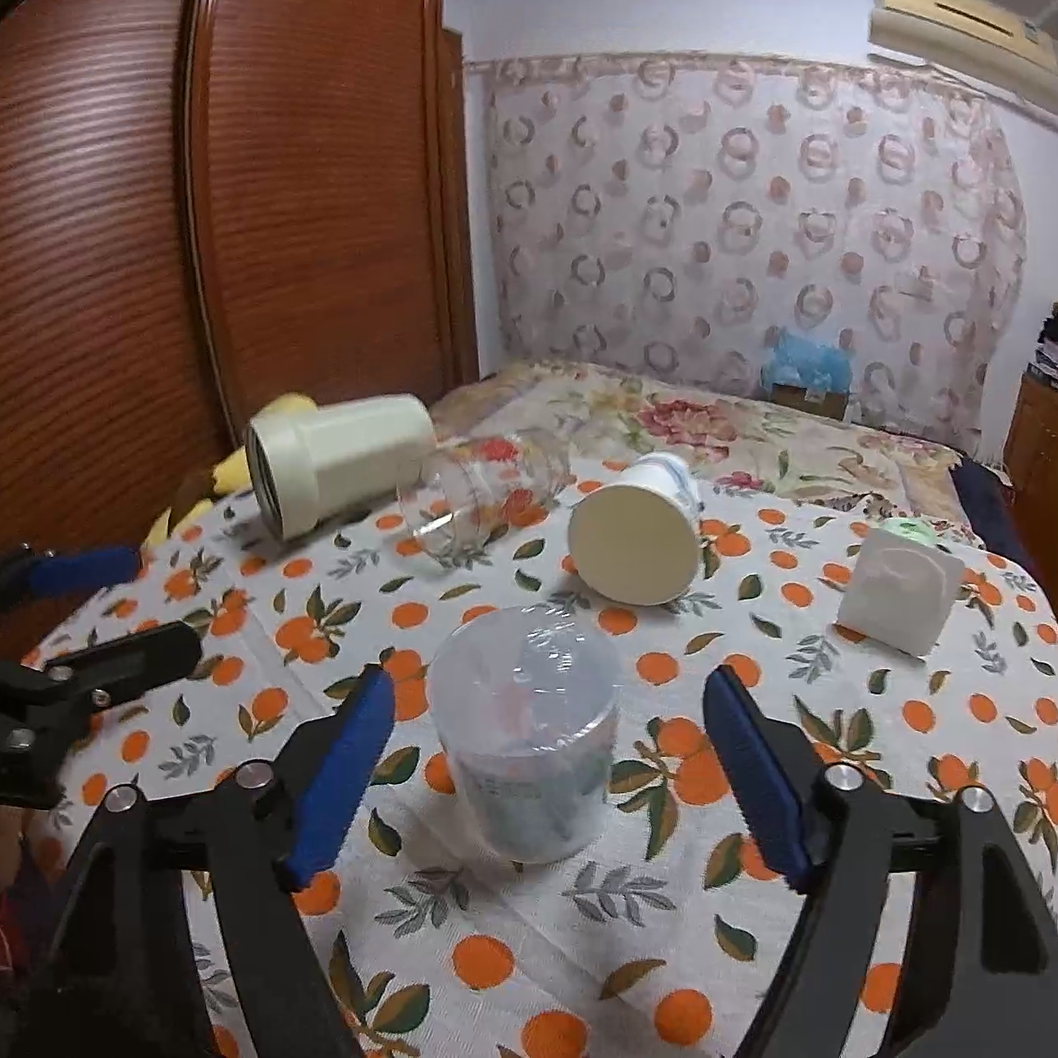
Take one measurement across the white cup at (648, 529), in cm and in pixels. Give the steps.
Real size: about 6.8 cm
Edge pixels: (569, 529), (698, 529)
Size in the image = 698 - 569 = 129 px
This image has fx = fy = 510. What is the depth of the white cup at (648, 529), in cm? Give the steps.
Depth = focal length * real size / size in the image = 510 * 6.8 / 129 = 26.9 cm
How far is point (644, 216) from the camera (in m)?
1.745
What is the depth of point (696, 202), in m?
1.628
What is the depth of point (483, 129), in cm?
173.9
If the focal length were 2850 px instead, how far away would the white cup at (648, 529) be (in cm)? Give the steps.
Depth = focal length * real size / size in the image = 2850 * 6.8 / 129 = 150.2 cm
